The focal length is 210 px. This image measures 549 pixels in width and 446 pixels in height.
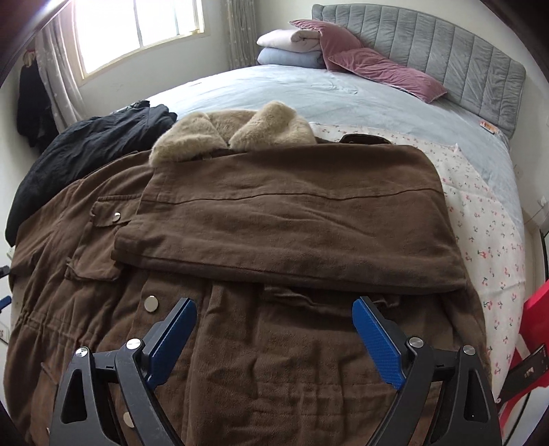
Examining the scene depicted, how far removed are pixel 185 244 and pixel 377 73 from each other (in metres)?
1.294

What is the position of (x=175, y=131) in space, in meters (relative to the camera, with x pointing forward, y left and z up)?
(0.291, 0.167, 0.180)

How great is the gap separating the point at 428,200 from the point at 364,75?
3.806 ft

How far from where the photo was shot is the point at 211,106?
1.724ft

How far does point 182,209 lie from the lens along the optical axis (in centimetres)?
21.6

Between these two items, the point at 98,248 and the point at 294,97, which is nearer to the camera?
the point at 98,248

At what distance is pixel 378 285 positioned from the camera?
14.6 cm

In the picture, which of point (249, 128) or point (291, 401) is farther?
point (249, 128)

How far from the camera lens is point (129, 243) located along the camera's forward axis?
0.590 feet

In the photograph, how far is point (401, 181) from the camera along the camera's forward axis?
211mm

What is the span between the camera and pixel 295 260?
0.161 meters

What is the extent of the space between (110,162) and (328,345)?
18.43 inches

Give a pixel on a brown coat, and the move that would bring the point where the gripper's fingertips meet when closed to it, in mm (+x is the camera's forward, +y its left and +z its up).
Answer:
[240, 274], offset (31, 29, 9)

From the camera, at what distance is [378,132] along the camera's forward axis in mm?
373

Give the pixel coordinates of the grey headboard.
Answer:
(446, 45)

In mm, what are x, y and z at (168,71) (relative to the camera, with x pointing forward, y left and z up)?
(1468, 1109, 1740)

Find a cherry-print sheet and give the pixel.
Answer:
(480, 213)

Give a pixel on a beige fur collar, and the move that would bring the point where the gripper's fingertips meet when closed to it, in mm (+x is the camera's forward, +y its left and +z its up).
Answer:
(237, 134), offset (145, 56, 187)

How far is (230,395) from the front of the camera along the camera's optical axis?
11.0 centimetres

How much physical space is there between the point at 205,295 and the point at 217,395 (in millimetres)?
82

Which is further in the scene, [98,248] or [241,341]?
[98,248]

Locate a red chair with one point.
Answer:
[535,325]
